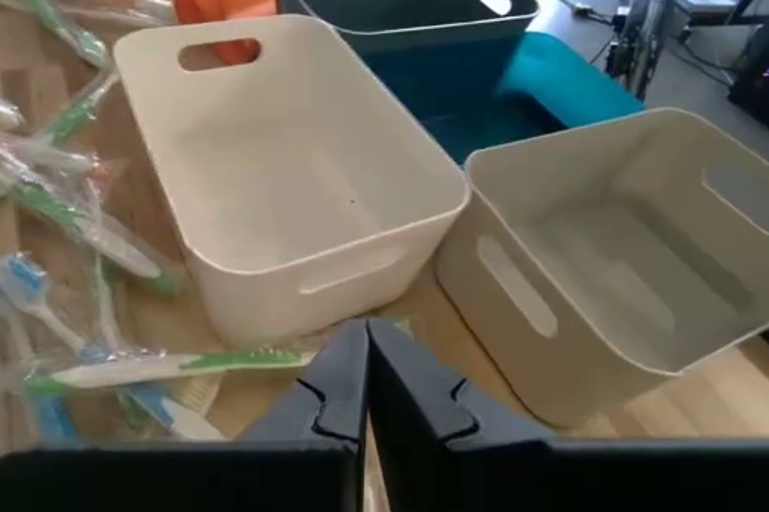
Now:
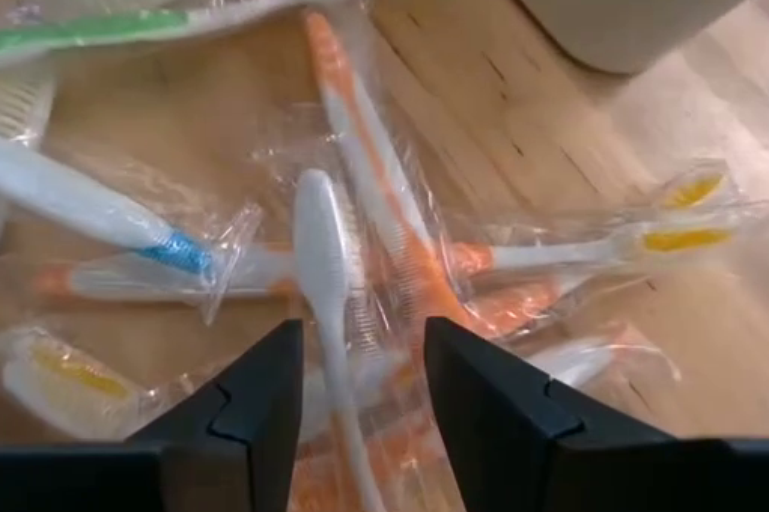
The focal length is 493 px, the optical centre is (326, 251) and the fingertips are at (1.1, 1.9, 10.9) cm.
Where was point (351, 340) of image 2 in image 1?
out of view
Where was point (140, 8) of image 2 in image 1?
[278, 350]
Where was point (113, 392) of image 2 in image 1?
out of view
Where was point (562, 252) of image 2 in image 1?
out of view
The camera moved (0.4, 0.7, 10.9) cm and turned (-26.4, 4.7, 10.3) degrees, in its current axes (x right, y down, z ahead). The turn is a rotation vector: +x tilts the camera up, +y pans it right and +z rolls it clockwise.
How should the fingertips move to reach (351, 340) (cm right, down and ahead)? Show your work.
In image 1: out of view, so can't triangulate
Depth ≈ 12.4 cm
Right of the camera = (x - centre x) × depth / focal length = (351 - 326) × 12.4 / 493 = 0.6 cm
Down from the camera = (y - centre y) × depth / focal length = (340 - 251) × 12.4 / 493 = 2.2 cm
From the fingertips = (right, down, depth) - fingertips = (0.6, 2.2, 12.4) - (1.1, 1.9, 10.9) = (-0.5, 0.3, 1.5) cm
Between the fingers? maybe
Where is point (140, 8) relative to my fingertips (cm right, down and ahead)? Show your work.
In image 1: (278, 350)
Lens distortion: small
Without the rotation = (278, 350) rotated by (26.4, -4.7, -10.3) degrees = (233, 131)
Parallax in y = 131 - 8 = 123 px
Pixels from centre = 131 - 251 = -120 px
Depth = (focal length × move down - pixels from centre × move ahead) / parallax = (493 × 0.7 - (-120) × 10.9) / 123 = (345.1 - (-1308)) / 123 = 1653.1 / 123 = 13.4 cm
Right of the camera = (x - centre x) × depth / focal length = (140 - 326) × 13.4 / 493 = -5.1 cm
Down from the camera = (y - centre y) × depth / focal length = (8 - 251) × 13.4 / 493 = -6.6 cm
From the fingertips = (right, down, depth) - fingertips = (-5.1, -6.6, 13.4) - (1.1, 1.9, 10.9) = (-6.2, -8.5, 2.5) cm
Between the fingers? no
